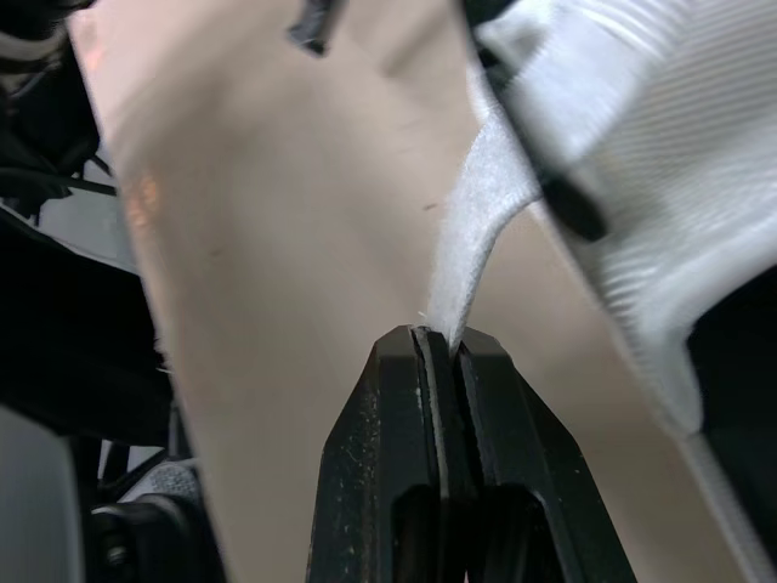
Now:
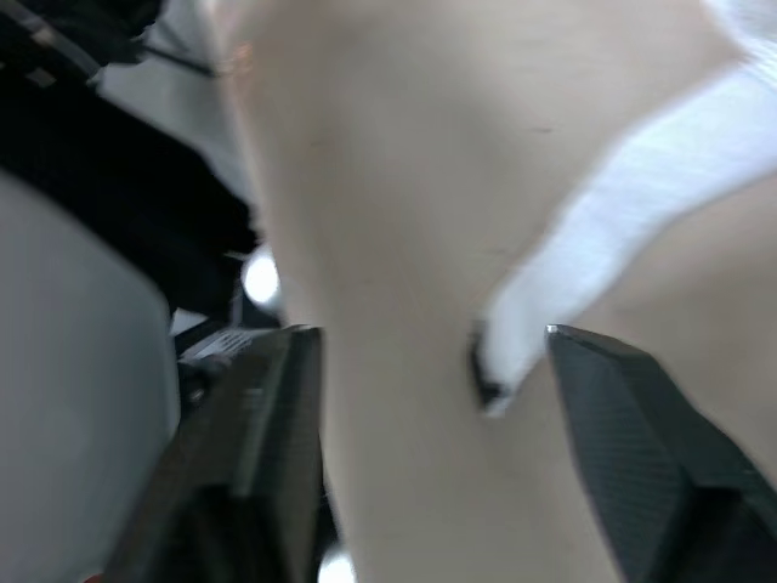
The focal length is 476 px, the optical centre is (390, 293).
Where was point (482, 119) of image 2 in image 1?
[370, 205]
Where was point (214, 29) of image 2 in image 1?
[113, 156]
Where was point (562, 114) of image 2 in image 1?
[445, 189]
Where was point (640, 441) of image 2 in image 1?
on the gripper
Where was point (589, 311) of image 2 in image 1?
hidden
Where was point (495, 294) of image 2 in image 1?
hidden
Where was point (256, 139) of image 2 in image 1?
[156, 258]
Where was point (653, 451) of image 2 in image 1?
on the gripper
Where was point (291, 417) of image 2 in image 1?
on the gripper
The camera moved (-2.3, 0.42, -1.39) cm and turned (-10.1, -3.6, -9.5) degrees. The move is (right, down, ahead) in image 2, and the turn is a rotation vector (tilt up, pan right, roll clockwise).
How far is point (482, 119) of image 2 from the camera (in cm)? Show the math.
Same point in image 1: (370, 205)
Lens distortion: small
With the camera's turn undone = (370, 205) rotated by (10.1, 3.6, 9.5) degrees = (422, 115)
Parallax in x = 422 − 482 = -60 px
Pixels from centre = 422 − 390 = 32 px
Depth = (focal length × move right − pixels from centre × move ahead) / parallax = (476 × (-2.3) − 32 × (-1.39)) / (-60) = (-1094.8 − (-44.48)) / (-60) = -1050.32 / (-60) = 17.5 cm
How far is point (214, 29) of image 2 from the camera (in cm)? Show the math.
Same point in image 1: (113, 156)
Lens distortion: small
With the camera's turn undone = (113, 156) rotated by (10.1, 3.6, 9.5) degrees = (166, 21)
Parallax in x = 166 − 214 = -48 px
Pixels from centre = 166 − 390 = -224 px
Depth = (focal length × move right − pixels from centre × move ahead) / parallax = (476 × (-2.3) − (-224) × (-1.39)) / (-48) = (-1094.8 − 311.36) / (-48) = -1406.16 / (-48) = 29.3 cm
